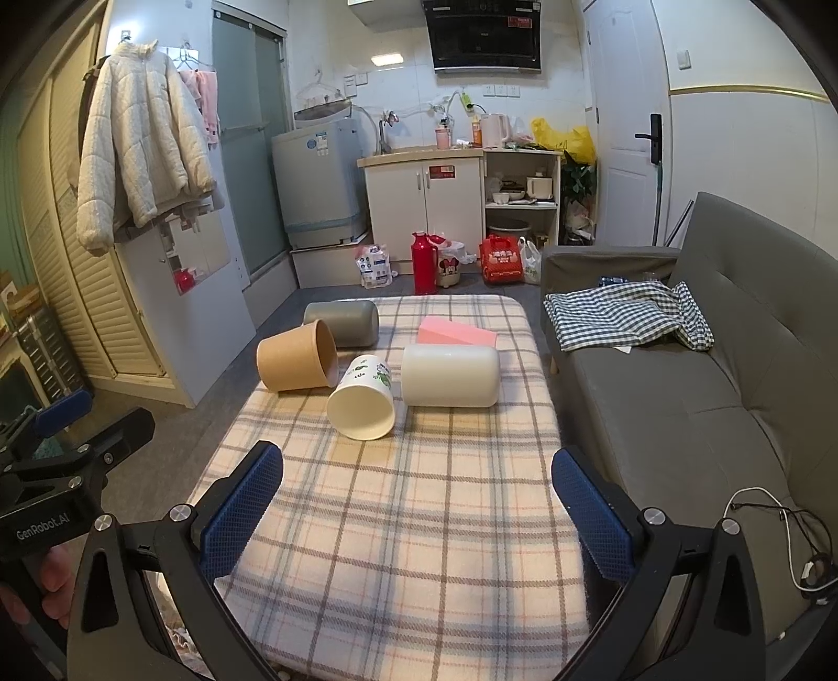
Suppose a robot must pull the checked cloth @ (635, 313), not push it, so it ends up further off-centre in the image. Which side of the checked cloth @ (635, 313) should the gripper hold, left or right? right
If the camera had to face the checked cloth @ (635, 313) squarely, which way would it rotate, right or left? right
